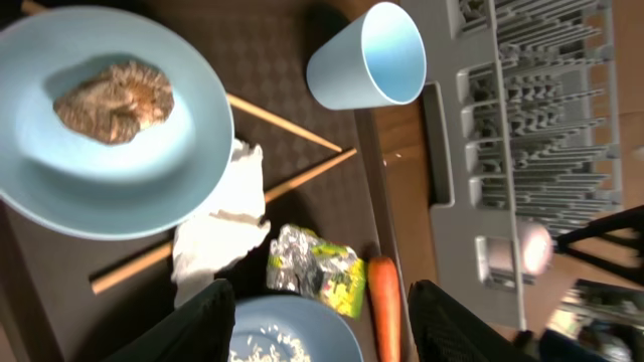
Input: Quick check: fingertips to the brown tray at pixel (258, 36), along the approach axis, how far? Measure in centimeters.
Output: approx. 22.6 cm
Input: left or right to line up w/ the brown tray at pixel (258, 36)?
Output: left
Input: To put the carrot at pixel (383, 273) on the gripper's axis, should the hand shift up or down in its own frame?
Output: down
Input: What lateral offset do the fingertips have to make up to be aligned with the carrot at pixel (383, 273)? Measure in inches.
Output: right by 2.4 in
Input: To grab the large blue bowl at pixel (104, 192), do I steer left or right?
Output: left
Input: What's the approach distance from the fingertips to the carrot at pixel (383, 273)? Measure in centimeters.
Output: approx. 18.5 cm
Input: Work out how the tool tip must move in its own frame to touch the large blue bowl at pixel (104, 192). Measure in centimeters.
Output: left by 13.3 cm, down by 2.0 cm and forward by 10.3 cm
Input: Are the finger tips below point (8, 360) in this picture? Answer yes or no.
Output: no
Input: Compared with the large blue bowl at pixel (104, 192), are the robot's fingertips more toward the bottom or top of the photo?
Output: bottom
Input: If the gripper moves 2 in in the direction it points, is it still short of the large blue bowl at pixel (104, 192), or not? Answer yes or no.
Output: yes
